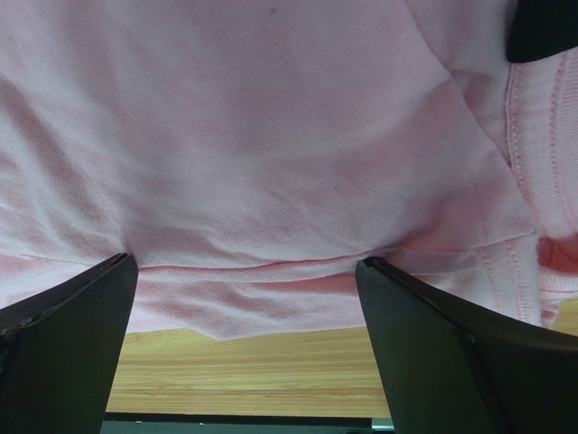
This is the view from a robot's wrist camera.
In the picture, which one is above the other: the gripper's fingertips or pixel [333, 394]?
the gripper's fingertips
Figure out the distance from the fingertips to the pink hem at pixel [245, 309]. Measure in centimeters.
3.3
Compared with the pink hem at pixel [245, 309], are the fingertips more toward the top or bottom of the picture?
top
